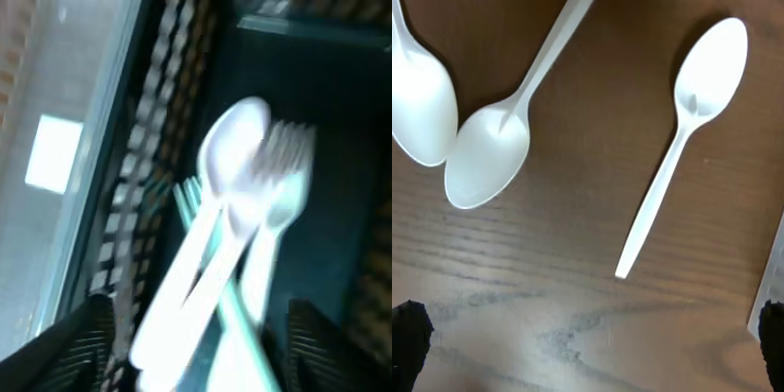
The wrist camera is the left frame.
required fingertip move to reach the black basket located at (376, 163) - 9 cm right, 1 cm up, 10 cm forward
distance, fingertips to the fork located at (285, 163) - 12 cm
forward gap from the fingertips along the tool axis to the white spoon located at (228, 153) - 11 cm
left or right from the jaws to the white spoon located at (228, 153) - right
